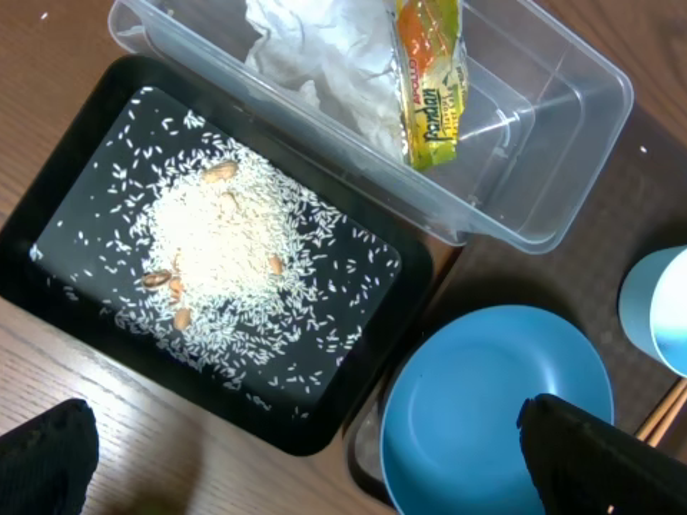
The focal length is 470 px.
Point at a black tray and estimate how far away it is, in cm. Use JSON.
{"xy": [20, 279], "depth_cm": 33.5}
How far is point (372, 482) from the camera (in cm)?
39.9
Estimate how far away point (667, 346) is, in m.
0.425
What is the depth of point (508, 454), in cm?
41.4
